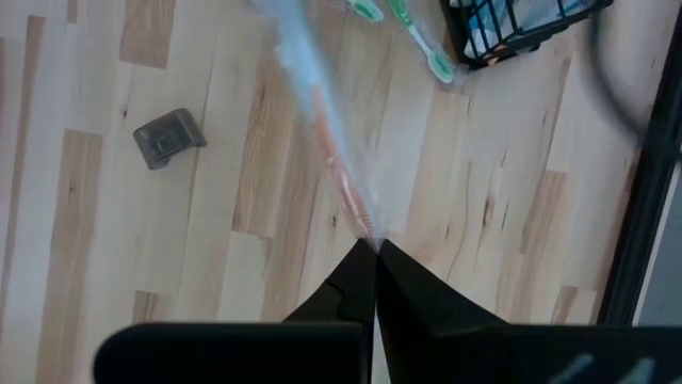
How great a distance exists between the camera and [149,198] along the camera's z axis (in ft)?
1.142

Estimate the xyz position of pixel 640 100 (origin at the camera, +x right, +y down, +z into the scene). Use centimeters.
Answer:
(31.1, -9.6, 35.5)

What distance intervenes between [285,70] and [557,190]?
0.309m

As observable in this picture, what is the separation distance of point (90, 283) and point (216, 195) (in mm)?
161

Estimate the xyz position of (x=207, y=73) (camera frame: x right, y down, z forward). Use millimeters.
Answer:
(-132, -118, 339)

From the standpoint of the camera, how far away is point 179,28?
0.334m

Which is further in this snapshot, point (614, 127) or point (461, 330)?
point (614, 127)

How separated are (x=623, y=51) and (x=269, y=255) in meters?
0.419

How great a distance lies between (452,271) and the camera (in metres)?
0.368

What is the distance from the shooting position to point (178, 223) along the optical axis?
0.352m

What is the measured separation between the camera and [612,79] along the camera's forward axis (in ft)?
1.156

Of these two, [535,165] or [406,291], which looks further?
[535,165]

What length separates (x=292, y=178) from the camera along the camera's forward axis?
0.352 meters

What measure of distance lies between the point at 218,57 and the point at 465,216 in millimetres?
296

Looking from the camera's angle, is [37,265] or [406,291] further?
[37,265]

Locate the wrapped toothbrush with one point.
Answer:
(366,233)

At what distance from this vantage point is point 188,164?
34.6 cm

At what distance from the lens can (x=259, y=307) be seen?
36.4 cm
